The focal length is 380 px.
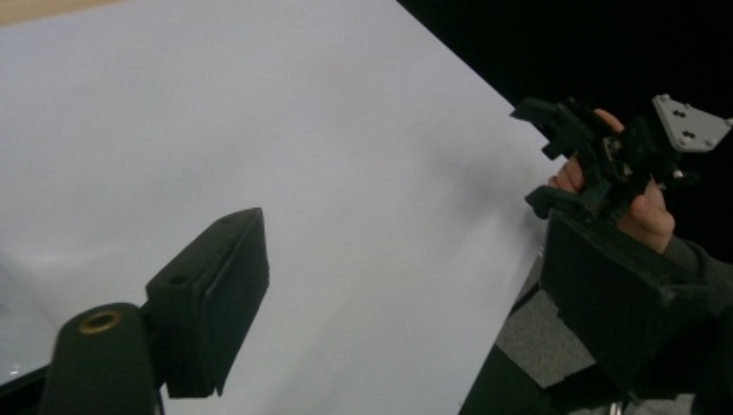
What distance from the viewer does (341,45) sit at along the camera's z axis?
1.551 ft

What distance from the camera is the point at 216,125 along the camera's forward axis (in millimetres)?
350

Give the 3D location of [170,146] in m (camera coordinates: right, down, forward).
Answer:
(-0.170, -0.053, 0.322)

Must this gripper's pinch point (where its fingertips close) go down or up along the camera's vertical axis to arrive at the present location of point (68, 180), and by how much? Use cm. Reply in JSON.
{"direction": "up", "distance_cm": 2.7}

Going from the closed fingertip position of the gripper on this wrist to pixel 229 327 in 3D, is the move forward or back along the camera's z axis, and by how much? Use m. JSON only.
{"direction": "back", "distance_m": 0.042}

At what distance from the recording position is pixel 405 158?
0.430 meters

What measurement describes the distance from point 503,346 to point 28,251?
1168 mm

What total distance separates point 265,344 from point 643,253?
0.266m

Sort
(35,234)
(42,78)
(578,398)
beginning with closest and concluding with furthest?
(35,234), (42,78), (578,398)

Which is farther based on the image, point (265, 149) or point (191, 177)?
point (265, 149)

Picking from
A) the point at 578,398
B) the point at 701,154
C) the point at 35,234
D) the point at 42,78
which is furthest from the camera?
the point at 578,398

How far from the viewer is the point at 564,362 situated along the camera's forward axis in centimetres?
121.6

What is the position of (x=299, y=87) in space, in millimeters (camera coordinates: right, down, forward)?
(-74, -132, 413)

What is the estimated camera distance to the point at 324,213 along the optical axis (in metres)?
0.355

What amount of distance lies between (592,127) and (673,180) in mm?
84

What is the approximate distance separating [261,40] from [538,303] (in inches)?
47.92

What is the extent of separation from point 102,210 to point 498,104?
1.654 feet

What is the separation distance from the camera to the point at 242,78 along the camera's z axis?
0.387m

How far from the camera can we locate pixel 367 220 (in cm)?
37.1

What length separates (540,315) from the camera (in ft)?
4.116

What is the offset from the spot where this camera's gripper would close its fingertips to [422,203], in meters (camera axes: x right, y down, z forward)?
(0.051, -0.012, 0.297)

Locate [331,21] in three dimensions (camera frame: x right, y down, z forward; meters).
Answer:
(-0.047, -0.242, 0.485)

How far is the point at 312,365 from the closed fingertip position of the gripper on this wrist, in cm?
21.7

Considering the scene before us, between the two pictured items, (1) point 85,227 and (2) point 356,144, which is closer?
(1) point 85,227

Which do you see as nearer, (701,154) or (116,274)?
(116,274)

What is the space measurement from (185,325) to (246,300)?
0.018 meters

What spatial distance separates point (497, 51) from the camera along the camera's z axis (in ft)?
2.872
